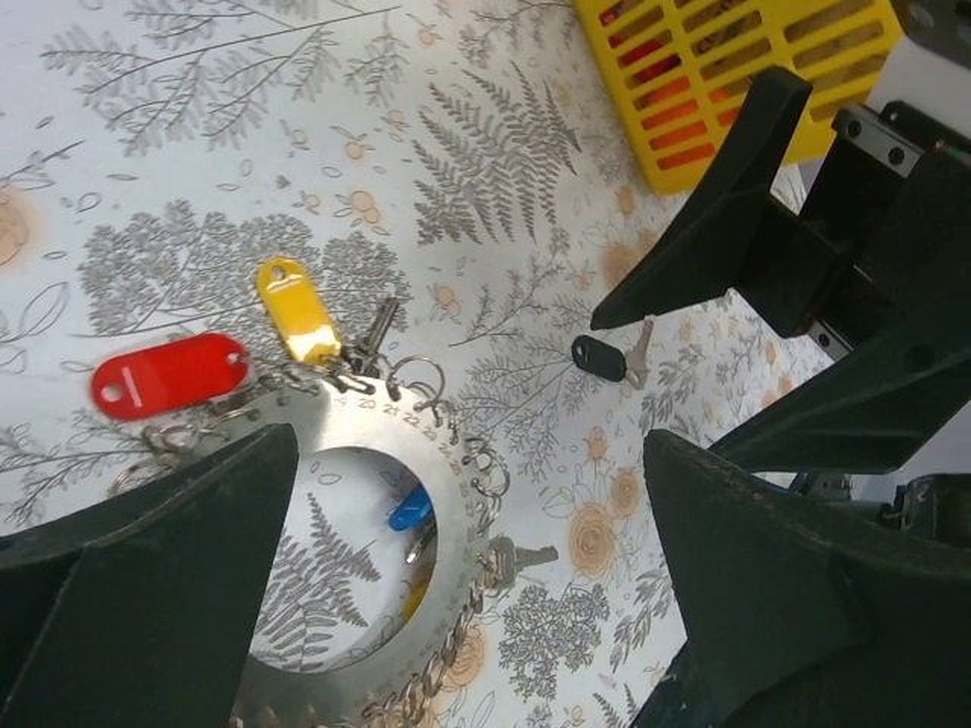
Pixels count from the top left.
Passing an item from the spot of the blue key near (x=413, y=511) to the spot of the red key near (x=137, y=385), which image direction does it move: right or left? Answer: left
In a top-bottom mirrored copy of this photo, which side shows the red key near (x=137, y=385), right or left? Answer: left
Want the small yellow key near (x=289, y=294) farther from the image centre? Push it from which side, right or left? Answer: right
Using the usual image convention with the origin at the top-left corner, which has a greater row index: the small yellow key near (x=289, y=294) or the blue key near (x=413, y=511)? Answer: the blue key
